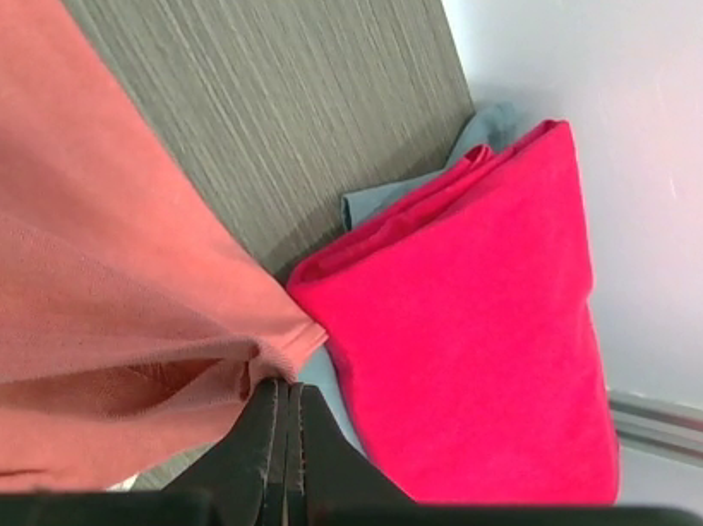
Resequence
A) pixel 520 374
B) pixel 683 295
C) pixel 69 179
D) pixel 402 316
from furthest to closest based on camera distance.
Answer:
pixel 683 295
pixel 520 374
pixel 402 316
pixel 69 179

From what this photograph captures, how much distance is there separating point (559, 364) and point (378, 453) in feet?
0.409

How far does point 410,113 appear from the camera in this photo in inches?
15.28

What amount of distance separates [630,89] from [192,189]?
9.77 inches

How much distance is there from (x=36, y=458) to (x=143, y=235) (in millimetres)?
96

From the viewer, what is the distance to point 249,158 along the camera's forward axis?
0.310 meters

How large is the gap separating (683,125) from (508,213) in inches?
4.49

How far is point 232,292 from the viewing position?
0.287 m

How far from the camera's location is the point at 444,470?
34.0cm

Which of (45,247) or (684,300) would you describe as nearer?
(45,247)

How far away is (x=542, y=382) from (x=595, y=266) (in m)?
0.137

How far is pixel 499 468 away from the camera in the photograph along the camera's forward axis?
1.182 ft

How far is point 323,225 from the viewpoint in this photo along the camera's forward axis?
1.136 feet

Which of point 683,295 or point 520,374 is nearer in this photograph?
point 520,374

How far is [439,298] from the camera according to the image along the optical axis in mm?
326

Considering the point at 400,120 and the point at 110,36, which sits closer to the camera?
the point at 110,36

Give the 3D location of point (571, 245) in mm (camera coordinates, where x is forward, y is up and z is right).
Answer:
(388, 9, 123)

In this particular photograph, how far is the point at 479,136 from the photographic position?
413 mm

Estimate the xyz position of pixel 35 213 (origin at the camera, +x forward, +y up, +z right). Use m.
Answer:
(0.239, 0.018, -0.116)

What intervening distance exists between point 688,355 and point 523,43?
0.243 m

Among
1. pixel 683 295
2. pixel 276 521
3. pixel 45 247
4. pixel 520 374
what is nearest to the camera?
pixel 276 521

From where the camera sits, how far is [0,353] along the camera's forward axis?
218mm

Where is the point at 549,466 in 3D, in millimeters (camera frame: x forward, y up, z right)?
(381, -116, 112)
